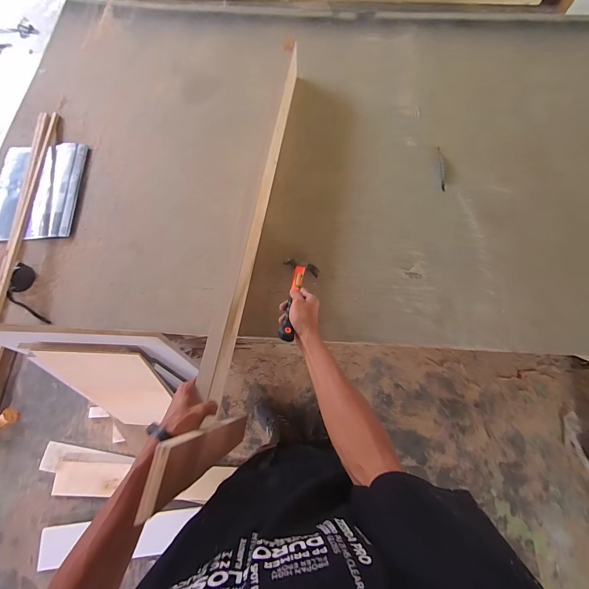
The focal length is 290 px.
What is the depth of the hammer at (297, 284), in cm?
64.2
